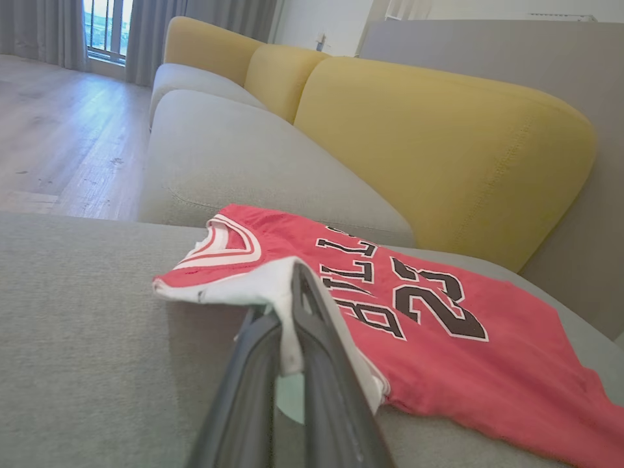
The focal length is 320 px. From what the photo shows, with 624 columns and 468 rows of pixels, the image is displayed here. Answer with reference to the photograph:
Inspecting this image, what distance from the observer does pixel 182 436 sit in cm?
14.8

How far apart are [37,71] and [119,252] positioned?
9.853 ft

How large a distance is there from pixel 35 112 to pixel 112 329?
77.07 inches

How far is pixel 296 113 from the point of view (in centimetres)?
159.4

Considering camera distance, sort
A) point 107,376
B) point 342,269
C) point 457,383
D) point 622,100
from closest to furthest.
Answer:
point 107,376 < point 457,383 < point 342,269 < point 622,100

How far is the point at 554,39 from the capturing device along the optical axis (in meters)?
0.882

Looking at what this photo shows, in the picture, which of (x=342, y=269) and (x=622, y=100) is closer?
(x=342, y=269)

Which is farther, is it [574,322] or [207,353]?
[574,322]

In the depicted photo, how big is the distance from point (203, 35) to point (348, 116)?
1.750m

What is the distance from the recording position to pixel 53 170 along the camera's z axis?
106.7cm

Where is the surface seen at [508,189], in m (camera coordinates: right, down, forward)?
(0.397, -0.090, 0.673)

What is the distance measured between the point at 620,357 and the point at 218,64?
264.7 cm

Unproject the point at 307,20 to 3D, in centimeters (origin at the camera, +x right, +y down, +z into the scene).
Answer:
(-3.2, -154.7, 233.8)

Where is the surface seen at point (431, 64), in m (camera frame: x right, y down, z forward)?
(0.457, -0.649, 1.268)

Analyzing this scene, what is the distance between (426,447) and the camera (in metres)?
0.192

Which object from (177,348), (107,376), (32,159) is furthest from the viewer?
(32,159)

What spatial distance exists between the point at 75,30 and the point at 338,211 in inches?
130.73

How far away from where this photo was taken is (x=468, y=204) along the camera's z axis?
0.696m

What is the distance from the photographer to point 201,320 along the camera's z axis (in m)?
0.218

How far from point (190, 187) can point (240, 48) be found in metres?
2.273

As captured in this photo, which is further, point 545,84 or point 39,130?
point 39,130

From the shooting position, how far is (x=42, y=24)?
2460 millimetres

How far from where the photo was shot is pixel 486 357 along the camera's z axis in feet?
0.893
